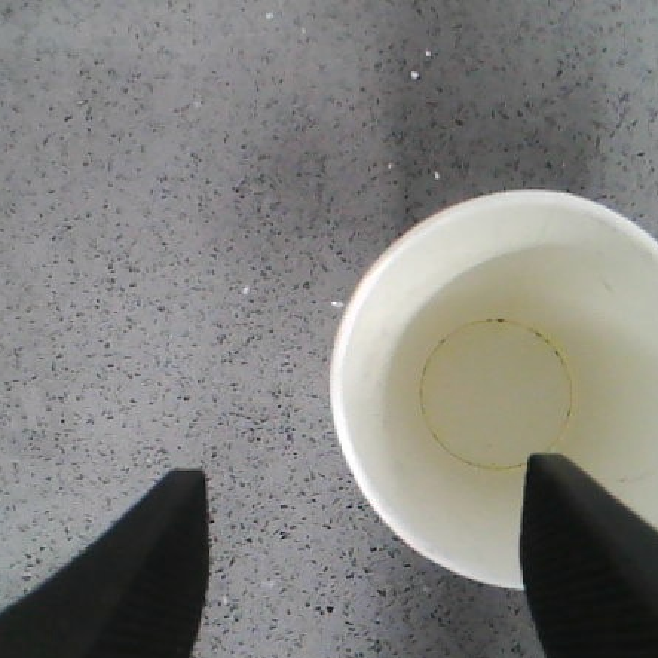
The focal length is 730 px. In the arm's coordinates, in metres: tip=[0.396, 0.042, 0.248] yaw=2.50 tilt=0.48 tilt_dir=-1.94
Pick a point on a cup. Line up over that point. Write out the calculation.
Cup: pixel (525, 326)
Spot straight below the gripper: (391, 464)
Error right in the image ≈ 0.044 m
Error up in the image ≈ 0.043 m
Image right, in the arm's axes = (cos(yaw), sin(yaw)) = (cos(2.50), sin(2.50)) = (-0.801, 0.598)
Image up, in the arm's axes = (-sin(yaw), cos(yaw)) = (-0.598, -0.801)
Move = error right × image right + error up × image up = 0.044 × (-0.801, 0.598) + 0.043 × (-0.598, -0.801) = (-0.061, -0.008) m
New position = tip + move = (0.396, 0.042) + (-0.061, -0.008) = (0.335, 0.034) m
Length of the move = √((-0.061)² + (-0.008)²) = 0.062 m
Lined up already (within 0.02 m)? 0.062 ≥ 0.02, so no
